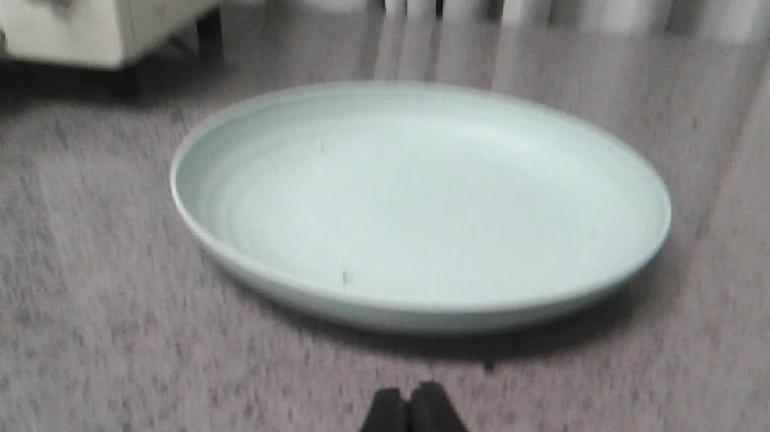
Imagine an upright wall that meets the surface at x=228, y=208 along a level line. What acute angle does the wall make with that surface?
68°
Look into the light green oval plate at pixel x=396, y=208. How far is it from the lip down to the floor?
23 mm
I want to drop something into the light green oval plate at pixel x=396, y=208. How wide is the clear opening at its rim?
192 mm
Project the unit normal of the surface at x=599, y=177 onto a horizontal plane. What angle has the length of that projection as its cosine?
44°
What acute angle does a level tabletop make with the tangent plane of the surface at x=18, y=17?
88°
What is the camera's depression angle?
30°
